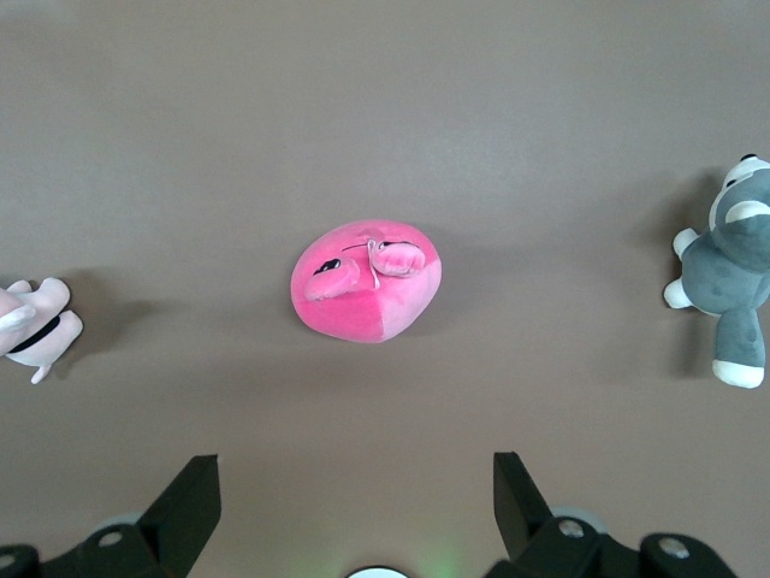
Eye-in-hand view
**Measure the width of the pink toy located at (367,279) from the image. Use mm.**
The pink toy located at (367,279): about 199 mm.

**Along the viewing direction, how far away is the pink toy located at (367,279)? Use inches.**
The camera is 22.5 in from the pink toy located at (367,279).

